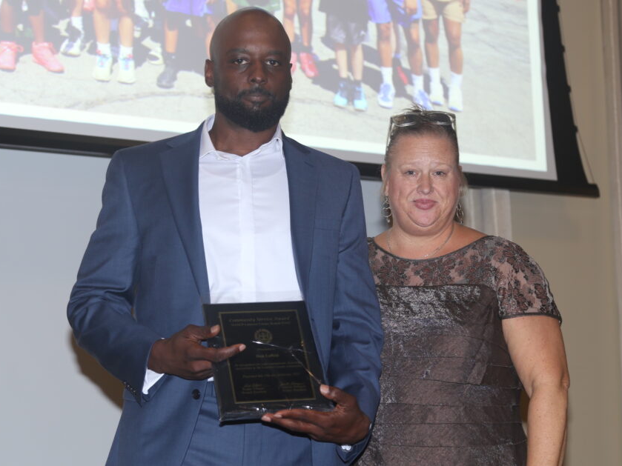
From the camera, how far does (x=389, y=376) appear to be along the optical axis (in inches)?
84.5

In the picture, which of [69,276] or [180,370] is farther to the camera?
[69,276]

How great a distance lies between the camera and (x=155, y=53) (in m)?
3.32

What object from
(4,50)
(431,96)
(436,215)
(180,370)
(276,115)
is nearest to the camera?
(180,370)

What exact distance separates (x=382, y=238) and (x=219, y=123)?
0.72 m

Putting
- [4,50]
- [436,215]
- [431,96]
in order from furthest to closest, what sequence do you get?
[431,96], [4,50], [436,215]

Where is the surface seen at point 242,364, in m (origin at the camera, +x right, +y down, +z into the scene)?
(-0.13, 0.25, 1.52)

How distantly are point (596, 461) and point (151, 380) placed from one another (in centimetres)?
373

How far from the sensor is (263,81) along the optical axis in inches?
73.1

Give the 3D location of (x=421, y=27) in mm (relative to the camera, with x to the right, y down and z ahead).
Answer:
(568, -1055, 4048)

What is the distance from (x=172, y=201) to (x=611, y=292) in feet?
12.5

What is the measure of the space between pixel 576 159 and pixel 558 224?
0.47 metres

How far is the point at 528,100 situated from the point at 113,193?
10.2 ft

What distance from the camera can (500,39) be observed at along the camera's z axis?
4328 mm

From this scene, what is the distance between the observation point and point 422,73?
4.01m

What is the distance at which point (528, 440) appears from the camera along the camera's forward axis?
2148 millimetres

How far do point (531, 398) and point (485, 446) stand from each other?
18cm

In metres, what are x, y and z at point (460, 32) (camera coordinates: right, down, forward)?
(0.80, -1.07, 4.20)

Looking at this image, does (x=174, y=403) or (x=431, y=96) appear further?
(x=431, y=96)

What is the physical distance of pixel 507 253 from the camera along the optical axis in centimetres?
217

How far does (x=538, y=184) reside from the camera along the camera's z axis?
422 centimetres

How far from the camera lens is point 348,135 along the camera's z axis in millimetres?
3719
